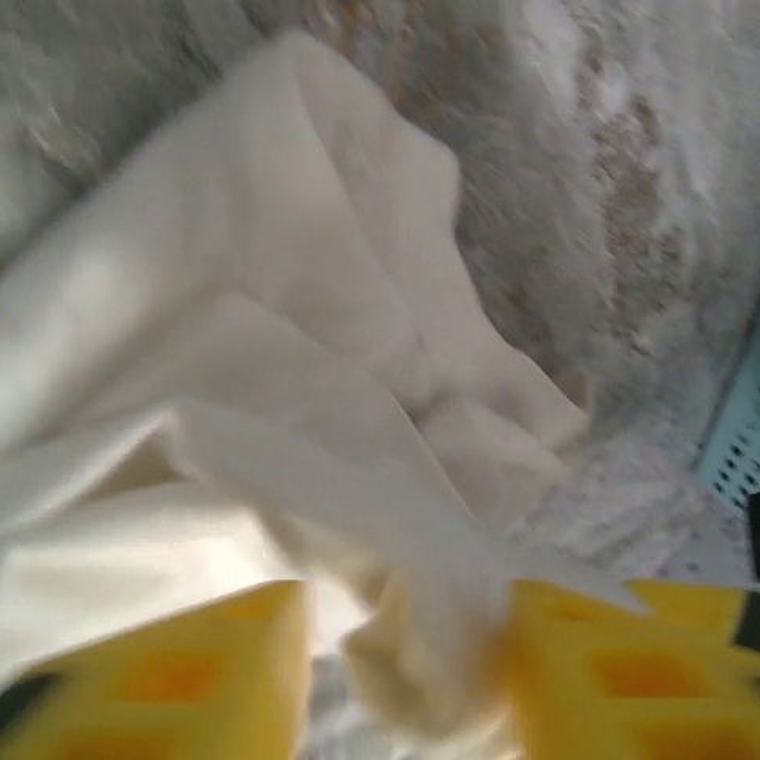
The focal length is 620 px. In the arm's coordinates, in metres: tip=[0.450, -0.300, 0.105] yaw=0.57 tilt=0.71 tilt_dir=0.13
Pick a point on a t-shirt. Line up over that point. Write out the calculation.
T-shirt: pixel (279, 317)
Going straight down, the gripper lands at: (406, 614)
Offset right in the image ≈ 0.018 m, ignoring height (the point only appears left of the landing spot because of the viewpoint)
Offset up in the image ≈ 0.008 m
Image right, in the arm's axes = (cos(yaw), sin(yaw)) = (cos(0.57), sin(0.57)) = (0.842, 0.540)
Image up, in the arm's axes = (-sin(yaw), cos(yaw)) = (-0.540, 0.842)
Move = offset right × image right + offset up × image up = 0.018 × (0.842, 0.540) + 0.008 × (-0.540, 0.842) = (0.011, 0.016) m
New position = tip + move = (0.450, -0.300) + (0.011, 0.016) = (0.461, -0.284) m
Distance to move = √(0.011² + 0.016²) = 0.019 m
Lined up before moving (within 0.02 m)? 0.019 < 0.02, so yes
